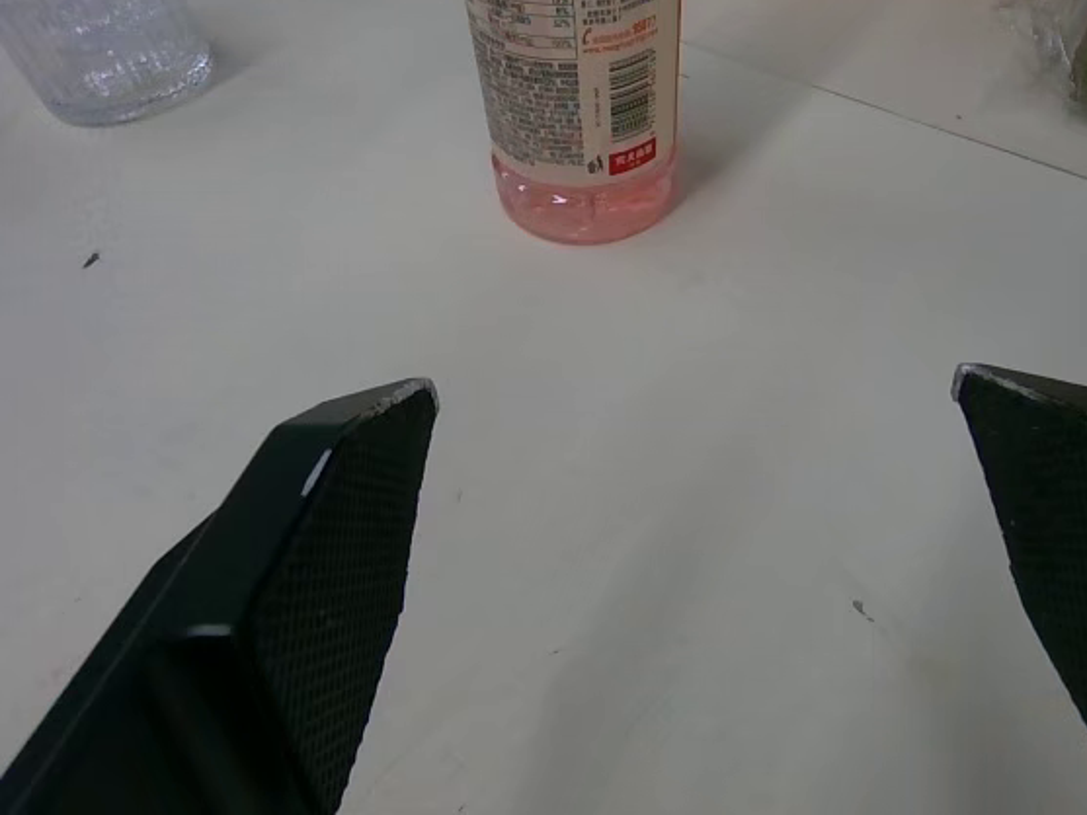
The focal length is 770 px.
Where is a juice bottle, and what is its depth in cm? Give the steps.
Pixel: (568, 53)
Edge pixels: (477, 62), (678, 62)
Size in the image = 678 - 477 = 201 px
Actual size ~ 5.7 cm
Depth = focal length * actual size / size in the image = 770 * 5.7 / 201 = 21.8 cm
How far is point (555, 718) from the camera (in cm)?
16.2
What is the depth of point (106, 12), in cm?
28.1
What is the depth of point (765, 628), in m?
0.17
